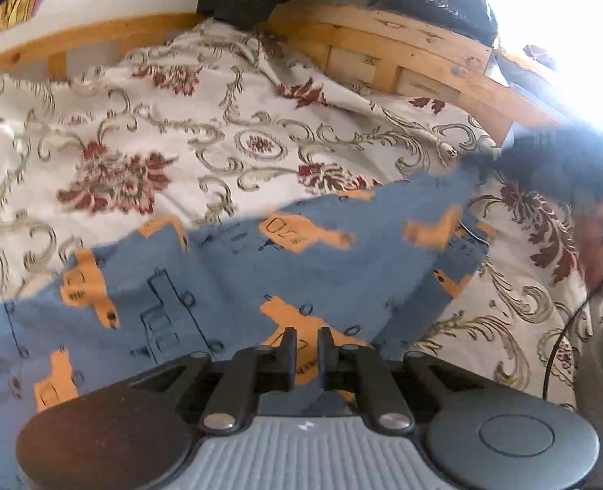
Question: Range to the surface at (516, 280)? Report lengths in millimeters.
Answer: 284 mm.

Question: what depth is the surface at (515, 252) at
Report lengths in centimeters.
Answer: 31.2 cm.

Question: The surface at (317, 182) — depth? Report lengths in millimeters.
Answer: 344 mm.

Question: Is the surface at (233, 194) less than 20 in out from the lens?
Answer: Yes.

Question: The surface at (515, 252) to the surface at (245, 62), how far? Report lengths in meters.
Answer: 0.568 m.

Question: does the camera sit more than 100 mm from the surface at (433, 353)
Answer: Yes.

